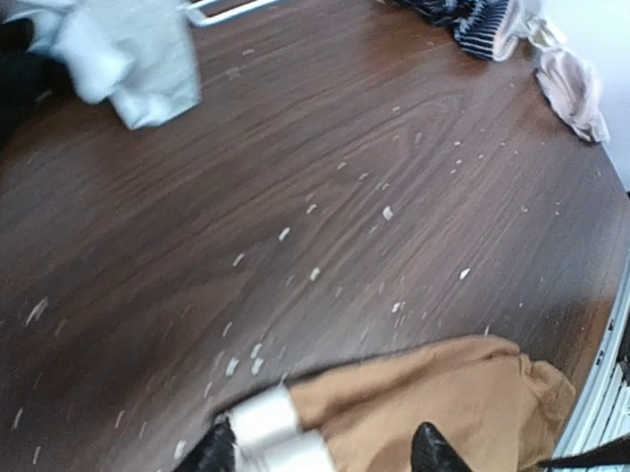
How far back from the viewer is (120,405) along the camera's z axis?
0.14 m

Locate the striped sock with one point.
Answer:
[455, 8]

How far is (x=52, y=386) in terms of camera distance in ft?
0.43

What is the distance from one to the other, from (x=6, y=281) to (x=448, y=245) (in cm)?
25.0

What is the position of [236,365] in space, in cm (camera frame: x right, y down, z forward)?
(-3.6, 6.0, 16.8)

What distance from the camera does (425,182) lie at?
0.24 m

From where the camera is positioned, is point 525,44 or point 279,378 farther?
point 525,44

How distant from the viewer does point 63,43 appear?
113 mm

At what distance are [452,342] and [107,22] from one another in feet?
0.80

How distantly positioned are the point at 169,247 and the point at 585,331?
35.3 cm

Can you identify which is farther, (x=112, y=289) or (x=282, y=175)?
(x=282, y=175)

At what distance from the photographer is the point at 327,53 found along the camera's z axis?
0.24 metres

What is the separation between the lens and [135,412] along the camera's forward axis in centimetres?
14.4

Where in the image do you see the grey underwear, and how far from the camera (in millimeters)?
(127, 42), 124 millimeters

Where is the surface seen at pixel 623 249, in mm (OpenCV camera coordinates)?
(384, 14, 368)

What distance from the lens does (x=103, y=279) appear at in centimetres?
15.3

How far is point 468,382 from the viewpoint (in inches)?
7.72

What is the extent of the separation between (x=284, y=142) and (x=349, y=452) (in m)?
0.16

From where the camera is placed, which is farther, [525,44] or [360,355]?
[525,44]
